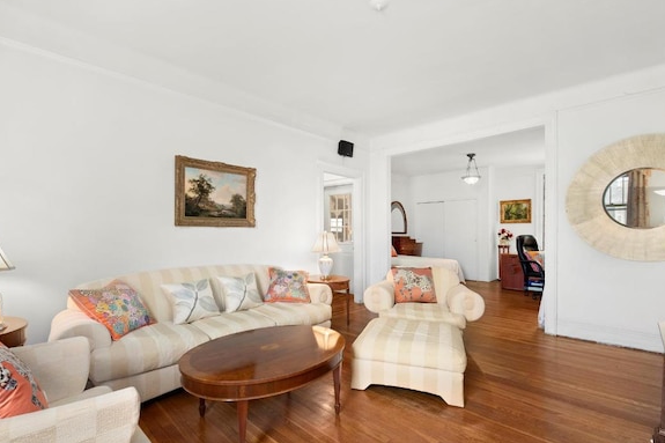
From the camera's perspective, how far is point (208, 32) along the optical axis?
271 centimetres

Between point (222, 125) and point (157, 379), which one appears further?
point (222, 125)

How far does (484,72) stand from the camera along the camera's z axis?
339 centimetres

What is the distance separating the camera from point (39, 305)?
2499 mm

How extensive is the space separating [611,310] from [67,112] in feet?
17.6

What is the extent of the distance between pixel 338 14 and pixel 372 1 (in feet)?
0.90

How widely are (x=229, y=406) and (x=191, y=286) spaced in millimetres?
1094

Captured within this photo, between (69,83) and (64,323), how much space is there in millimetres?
1886

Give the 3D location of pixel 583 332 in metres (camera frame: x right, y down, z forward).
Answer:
(2.71, 1.20, 3.64)

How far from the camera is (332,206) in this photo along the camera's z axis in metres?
7.18

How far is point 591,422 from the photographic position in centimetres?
203

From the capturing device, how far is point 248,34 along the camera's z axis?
8.91ft

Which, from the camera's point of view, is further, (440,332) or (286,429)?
(440,332)

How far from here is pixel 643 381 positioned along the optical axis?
2.60 meters

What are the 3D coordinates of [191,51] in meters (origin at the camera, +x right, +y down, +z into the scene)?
(-1.24, -1.49, 2.98)

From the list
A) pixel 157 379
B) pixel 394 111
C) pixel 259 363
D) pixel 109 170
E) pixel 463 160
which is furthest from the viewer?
pixel 463 160

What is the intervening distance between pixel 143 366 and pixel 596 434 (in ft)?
9.09

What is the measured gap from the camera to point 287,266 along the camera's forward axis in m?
4.31

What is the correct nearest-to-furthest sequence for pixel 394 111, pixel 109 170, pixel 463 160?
1. pixel 109 170
2. pixel 394 111
3. pixel 463 160

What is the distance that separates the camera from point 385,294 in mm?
3326

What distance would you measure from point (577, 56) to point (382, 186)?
2.96m

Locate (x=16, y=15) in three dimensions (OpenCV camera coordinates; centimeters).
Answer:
(-229, -149, 245)

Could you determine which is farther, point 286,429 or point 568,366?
point 568,366
